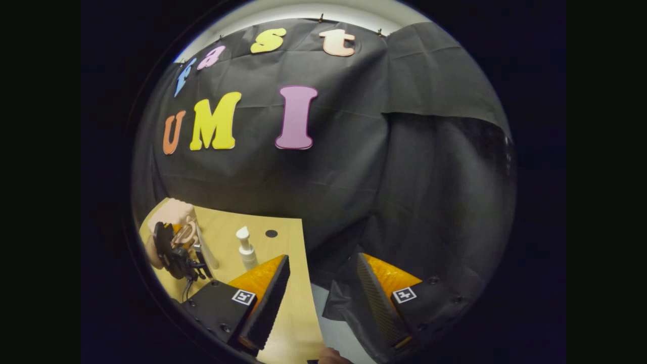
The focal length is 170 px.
The spot at pixel (345, 162) sits deeper in the scene than the spot at pixel (258, 114), by 17.7 cm.
The estimated depth of the spot at pixel (402, 82) from the camera is 54.5 cm.
Along the camera's viewing axis, the spot at pixel (366, 189) is 87.4 cm out.
The spot at pixel (245, 198) lies at roughly 77.4 cm from the camera.
The depth of the spot at pixel (326, 201) is 86.2 cm.
The distance separating the spot at pixel (402, 82) and the spot at pixel (290, 318) is roughly 111.9 cm.
From the viewpoint of this photo, the spot at pixel (290, 318) is 30.9 cm away.
A straight line from the spot at pixel (258, 114) to the spot at pixel (345, 162) would be 49.5 cm long.
